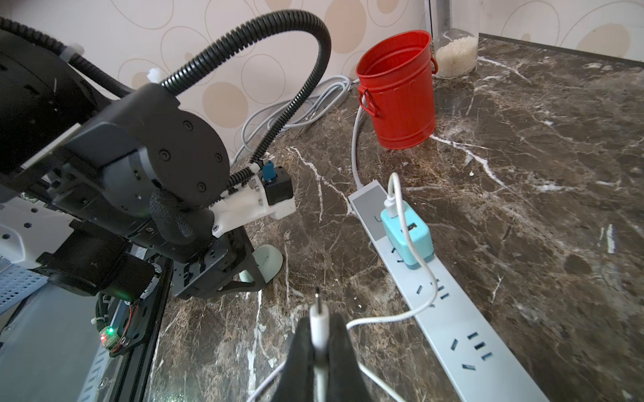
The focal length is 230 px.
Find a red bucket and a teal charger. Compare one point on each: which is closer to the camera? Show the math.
Red bucket: pixel (394, 70), depth ≈ 26.5 cm
Teal charger: pixel (419, 229), depth ≈ 17.7 cm
Depths: 17.7 < 26.5
Answer: teal charger
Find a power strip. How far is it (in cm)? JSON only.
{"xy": [488, 376], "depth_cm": 14.7}
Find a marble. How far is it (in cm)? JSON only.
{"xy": [524, 178], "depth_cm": 24.3}
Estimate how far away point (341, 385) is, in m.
0.061
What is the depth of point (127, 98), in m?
0.127
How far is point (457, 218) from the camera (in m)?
0.248
